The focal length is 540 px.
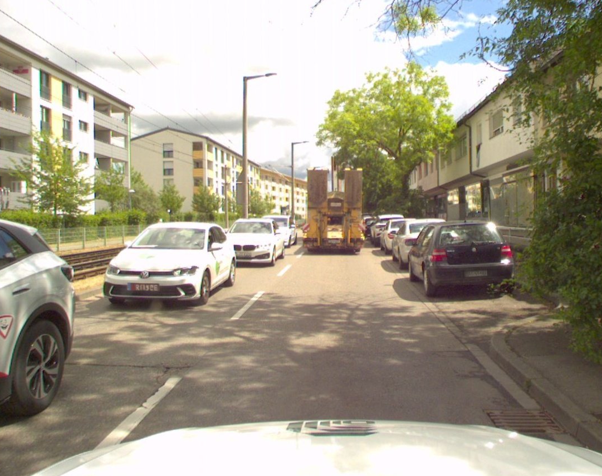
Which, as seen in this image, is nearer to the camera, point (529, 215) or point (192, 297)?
point (529, 215)

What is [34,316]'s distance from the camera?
14.4 feet

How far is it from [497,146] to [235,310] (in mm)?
19378

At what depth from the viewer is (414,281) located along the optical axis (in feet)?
42.9

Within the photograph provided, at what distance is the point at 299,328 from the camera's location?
7.66 metres

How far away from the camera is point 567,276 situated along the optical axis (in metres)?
5.23

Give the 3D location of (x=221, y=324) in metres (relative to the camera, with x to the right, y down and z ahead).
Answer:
(-1.12, 1.22, 7.89)

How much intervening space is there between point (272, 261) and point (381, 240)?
8861 millimetres

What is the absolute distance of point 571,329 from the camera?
16.3 feet

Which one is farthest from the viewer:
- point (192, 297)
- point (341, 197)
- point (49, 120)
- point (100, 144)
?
point (100, 144)

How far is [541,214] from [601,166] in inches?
30.7

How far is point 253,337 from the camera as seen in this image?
7053 mm

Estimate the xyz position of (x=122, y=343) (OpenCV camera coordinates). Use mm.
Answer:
(-2172, 1271, 6793)

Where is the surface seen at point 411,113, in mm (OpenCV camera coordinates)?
(6580, -7235, 31287)

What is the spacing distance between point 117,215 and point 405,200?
91.5 feet

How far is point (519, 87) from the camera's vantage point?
5.37 metres

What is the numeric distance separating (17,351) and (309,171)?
17.9 metres

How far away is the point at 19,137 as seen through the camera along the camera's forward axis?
40456 millimetres

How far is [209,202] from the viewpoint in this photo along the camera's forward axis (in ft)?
246

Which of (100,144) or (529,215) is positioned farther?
(100,144)

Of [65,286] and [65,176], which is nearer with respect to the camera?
[65,286]

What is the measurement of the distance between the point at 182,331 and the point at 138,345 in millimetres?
853

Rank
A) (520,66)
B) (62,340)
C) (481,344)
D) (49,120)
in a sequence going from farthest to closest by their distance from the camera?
(49,120) > (481,344) > (520,66) > (62,340)
